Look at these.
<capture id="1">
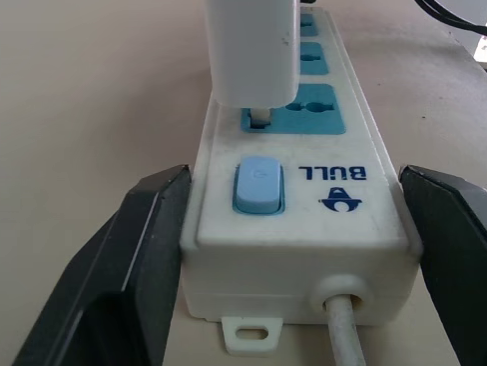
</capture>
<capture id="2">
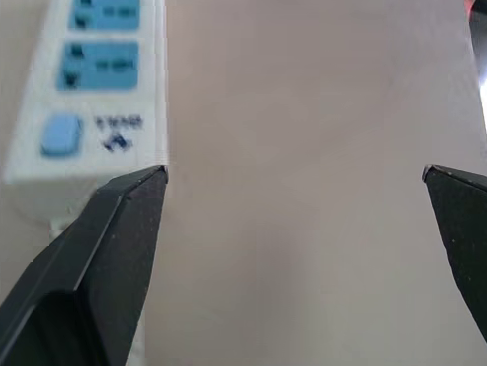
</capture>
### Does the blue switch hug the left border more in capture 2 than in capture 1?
Yes

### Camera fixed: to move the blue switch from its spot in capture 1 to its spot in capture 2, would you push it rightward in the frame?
No

